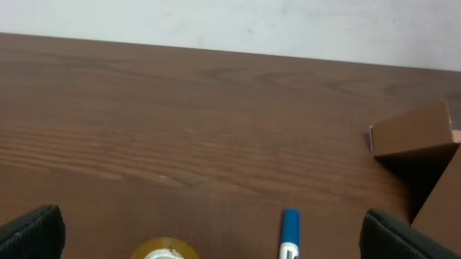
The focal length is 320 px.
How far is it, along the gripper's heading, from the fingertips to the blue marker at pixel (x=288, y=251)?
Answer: about 104 millimetres
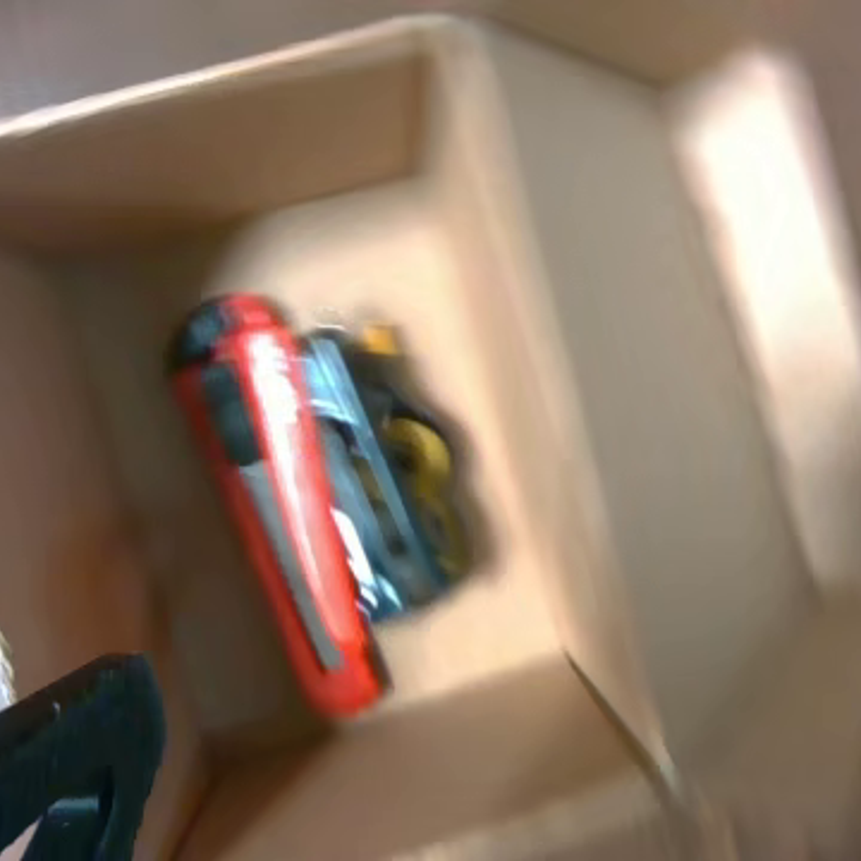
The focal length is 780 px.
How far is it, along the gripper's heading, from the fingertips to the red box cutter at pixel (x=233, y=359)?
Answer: about 164 millimetres
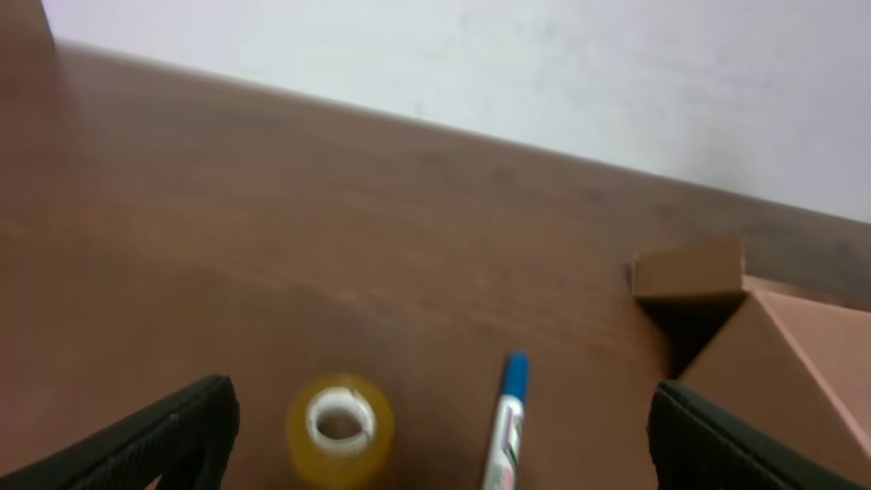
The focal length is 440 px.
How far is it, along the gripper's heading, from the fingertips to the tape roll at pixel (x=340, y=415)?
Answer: about 109 millimetres
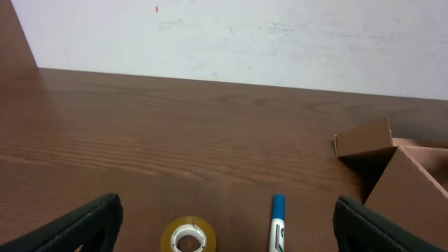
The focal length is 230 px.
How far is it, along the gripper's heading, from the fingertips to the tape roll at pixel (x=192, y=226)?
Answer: about 97 millimetres
